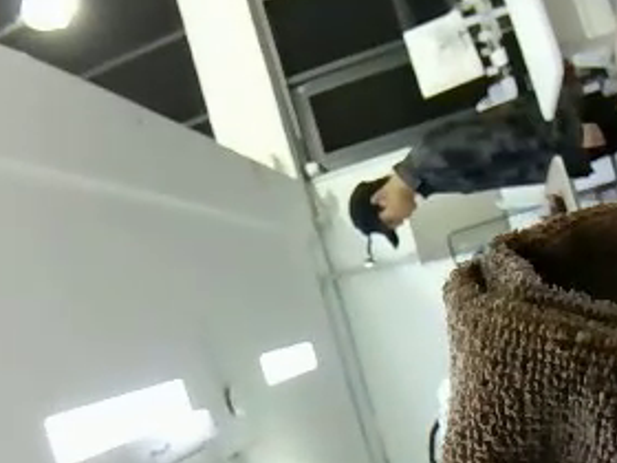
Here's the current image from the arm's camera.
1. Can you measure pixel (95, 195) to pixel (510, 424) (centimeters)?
334.7 centimeters
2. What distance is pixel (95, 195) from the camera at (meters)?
3.331 meters
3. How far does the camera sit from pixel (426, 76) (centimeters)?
516.8 centimeters
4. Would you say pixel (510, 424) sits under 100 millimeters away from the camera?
Nope
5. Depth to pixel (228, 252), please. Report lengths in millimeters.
4573 millimeters
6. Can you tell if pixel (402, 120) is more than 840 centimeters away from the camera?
Nope
